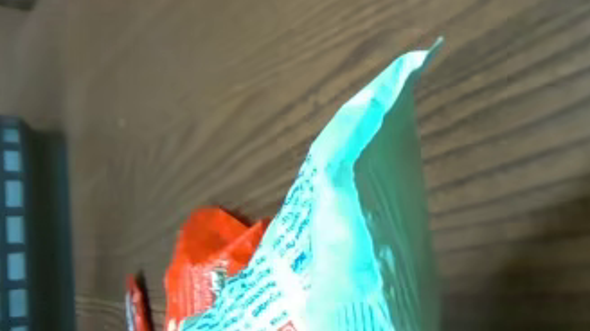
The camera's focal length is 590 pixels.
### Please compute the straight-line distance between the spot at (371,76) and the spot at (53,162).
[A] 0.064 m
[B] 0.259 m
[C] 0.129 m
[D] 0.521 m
[D] 0.521 m

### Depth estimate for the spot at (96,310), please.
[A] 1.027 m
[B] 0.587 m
[B] 0.587 m

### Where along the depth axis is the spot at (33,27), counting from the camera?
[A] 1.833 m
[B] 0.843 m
[B] 0.843 m

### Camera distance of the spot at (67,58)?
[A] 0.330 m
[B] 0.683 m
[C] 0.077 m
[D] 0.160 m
[B] 0.683 m

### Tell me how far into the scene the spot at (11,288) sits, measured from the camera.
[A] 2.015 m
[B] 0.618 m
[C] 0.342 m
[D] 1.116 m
[B] 0.618 m

